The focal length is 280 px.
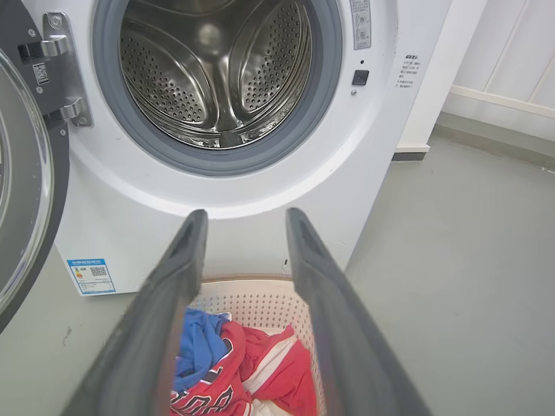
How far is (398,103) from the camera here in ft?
1.489

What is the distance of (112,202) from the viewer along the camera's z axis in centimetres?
44.4

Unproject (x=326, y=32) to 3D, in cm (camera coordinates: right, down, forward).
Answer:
(6.7, -24.0, 38.4)

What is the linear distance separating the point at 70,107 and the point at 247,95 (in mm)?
534

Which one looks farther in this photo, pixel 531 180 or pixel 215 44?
pixel 531 180

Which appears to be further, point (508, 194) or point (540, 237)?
point (508, 194)

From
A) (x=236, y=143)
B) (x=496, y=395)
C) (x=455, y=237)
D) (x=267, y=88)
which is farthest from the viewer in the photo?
(x=455, y=237)

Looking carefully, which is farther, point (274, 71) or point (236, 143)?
point (274, 71)

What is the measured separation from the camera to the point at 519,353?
645 mm

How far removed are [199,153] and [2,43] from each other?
27.7 centimetres

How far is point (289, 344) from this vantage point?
20.77 inches

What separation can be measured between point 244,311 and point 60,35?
530 millimetres

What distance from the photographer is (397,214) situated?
100.0cm

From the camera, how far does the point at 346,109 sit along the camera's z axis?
462 mm

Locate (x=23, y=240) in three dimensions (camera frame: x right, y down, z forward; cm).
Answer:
(-25.0, 3.2, 25.3)

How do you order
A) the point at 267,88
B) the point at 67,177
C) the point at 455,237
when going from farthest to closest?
the point at 455,237
the point at 267,88
the point at 67,177

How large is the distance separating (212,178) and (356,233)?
337 millimetres

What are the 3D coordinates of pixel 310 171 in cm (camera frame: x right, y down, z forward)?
(5.8, -6.6, 51.8)

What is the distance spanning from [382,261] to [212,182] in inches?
21.90

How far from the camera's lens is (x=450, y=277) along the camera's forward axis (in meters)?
0.797

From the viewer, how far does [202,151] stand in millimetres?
474

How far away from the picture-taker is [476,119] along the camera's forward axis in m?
1.714

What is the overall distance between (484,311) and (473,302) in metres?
0.030
